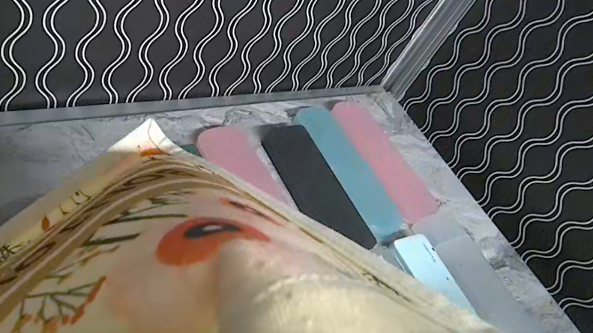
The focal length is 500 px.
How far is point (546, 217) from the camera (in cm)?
78.0
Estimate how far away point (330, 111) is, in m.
0.834
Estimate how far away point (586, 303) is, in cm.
74.3
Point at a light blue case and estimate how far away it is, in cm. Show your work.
Location: (352, 170)
Endpoints: (307, 108), (396, 235)
Span in the image = sqrt((396 - 307)**2 + (235 - 108)**2) = 155 px
Real span ~ 22.1 cm
Distance from the camera = focal length * real span / span in the image = 500 * 22.1 / 155 = 71.3 cm
